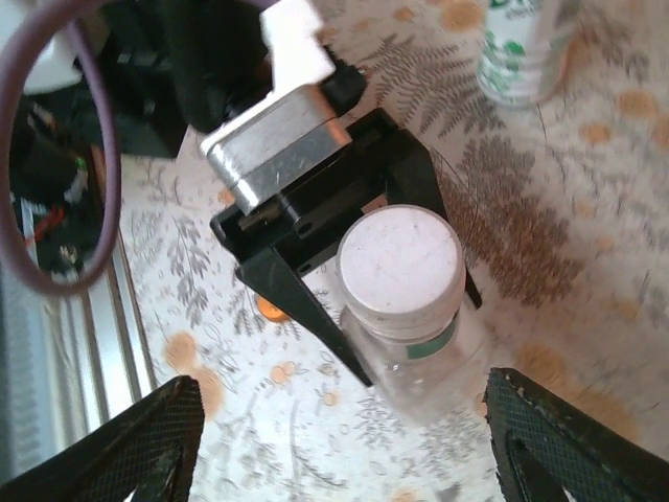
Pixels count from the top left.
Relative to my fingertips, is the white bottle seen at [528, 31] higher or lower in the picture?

The white bottle seen at [528, 31] is higher in the picture.

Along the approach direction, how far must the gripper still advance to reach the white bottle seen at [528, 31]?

Close to 0.234 m.

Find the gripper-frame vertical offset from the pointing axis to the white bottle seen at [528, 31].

Move 0.083 m up.

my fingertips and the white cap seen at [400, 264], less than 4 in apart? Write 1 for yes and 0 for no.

1

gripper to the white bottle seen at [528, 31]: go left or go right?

right

